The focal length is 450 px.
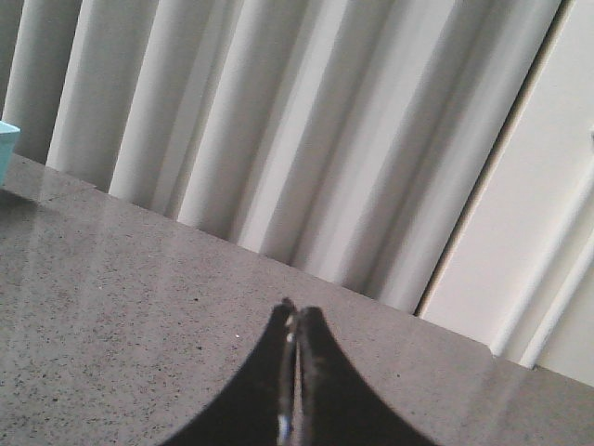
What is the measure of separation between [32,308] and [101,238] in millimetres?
182

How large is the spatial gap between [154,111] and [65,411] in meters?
0.487

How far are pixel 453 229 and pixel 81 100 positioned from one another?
0.611 metres

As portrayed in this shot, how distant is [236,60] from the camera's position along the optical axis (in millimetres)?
671

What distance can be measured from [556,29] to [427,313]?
441 mm

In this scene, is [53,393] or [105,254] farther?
[105,254]

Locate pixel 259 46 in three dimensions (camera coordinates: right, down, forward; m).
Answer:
(-0.060, -0.243, 0.668)

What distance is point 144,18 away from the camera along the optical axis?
700 mm

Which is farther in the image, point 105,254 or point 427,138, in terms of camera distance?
point 427,138

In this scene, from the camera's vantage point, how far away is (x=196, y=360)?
0.426m

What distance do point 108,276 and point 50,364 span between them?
159 millimetres

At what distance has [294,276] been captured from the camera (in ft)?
2.273

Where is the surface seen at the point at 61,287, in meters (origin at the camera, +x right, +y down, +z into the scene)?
(-0.240, 0.075, 0.460)

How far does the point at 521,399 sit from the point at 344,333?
0.238 metres

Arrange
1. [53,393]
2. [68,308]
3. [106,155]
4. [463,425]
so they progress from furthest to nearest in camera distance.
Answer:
[106,155] → [463,425] → [68,308] → [53,393]

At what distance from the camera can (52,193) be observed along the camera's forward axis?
0.666m

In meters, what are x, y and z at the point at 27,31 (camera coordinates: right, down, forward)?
(-0.424, -0.282, 0.711)

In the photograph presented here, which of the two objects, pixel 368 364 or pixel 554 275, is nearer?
pixel 368 364

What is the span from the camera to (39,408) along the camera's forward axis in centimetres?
32.0

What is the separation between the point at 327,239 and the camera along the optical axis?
73.1 cm

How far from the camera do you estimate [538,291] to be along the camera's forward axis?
65.7 cm

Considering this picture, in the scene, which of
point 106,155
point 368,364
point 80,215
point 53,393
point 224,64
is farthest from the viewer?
point 106,155

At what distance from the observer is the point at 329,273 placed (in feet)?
2.411
